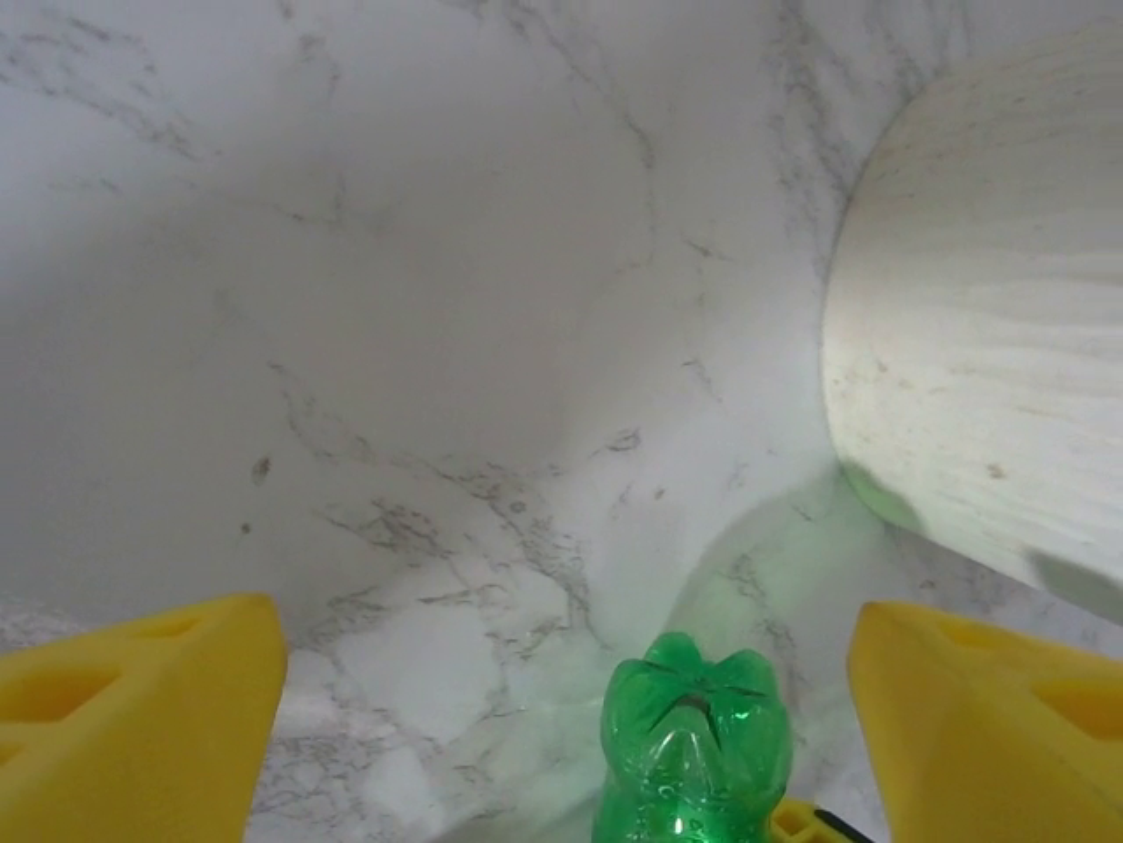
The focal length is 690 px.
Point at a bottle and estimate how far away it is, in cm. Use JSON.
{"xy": [695, 729], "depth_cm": 20.4}
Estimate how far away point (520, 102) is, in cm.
19.3
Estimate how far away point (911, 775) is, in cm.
8.1
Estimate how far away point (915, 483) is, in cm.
26.3
